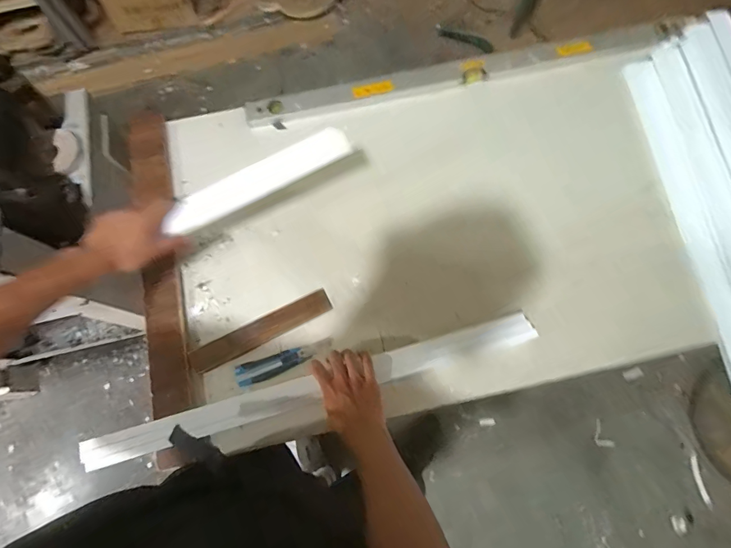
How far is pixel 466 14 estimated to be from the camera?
77.04 inches

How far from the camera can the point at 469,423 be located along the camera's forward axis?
1.47 meters

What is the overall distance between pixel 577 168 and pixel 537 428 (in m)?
0.94

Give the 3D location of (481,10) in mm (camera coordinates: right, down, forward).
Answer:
(562, -1269, 1935)

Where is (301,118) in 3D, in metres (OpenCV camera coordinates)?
(-0.135, -0.329, 0.851)

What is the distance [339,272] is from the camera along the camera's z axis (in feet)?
2.62

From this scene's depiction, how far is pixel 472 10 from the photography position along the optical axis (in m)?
1.95

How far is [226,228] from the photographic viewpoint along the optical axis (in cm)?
79.7

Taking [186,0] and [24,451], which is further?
[186,0]

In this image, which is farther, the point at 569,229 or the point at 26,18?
the point at 26,18

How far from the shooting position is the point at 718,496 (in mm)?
1433

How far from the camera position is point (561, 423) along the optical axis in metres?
1.36

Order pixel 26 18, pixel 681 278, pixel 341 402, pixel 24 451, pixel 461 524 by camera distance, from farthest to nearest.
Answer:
pixel 26 18 → pixel 24 451 → pixel 461 524 → pixel 681 278 → pixel 341 402

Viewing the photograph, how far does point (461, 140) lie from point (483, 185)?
11.1cm

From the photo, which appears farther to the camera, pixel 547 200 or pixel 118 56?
pixel 118 56

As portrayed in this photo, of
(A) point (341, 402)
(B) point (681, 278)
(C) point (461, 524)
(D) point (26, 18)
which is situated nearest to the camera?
(A) point (341, 402)

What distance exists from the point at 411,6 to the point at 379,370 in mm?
2023

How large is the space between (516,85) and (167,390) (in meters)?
0.92

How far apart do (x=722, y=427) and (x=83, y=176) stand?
7.248 ft

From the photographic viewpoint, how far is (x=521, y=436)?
139.1 centimetres

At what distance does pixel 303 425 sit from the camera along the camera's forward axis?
70.7 centimetres

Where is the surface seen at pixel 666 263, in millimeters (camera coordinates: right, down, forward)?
(575, -20, 766)

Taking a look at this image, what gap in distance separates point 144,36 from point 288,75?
2.215 feet
